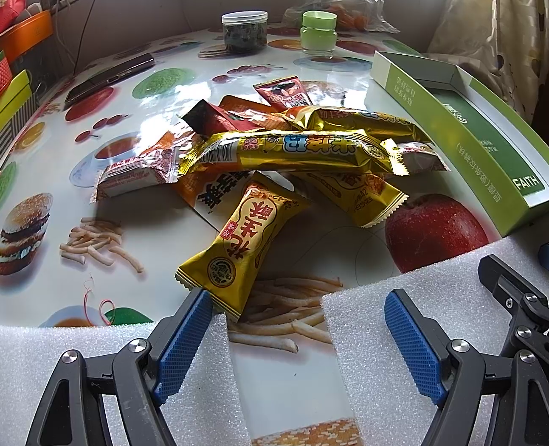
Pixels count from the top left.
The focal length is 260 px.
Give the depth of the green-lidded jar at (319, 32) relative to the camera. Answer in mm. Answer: Approx. 293 millimeters.
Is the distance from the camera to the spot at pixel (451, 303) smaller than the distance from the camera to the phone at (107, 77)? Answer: Yes.
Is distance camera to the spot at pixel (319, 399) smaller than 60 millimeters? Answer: No.
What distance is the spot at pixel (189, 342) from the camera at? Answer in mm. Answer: Approx. 87 millimeters.
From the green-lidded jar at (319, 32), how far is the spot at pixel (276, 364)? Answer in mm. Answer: Approx. 387 millimeters.
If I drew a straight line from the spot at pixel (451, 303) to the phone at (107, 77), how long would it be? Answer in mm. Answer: Approx. 493 millimeters.
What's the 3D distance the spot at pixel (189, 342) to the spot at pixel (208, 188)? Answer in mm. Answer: Approx. 99 millimeters.
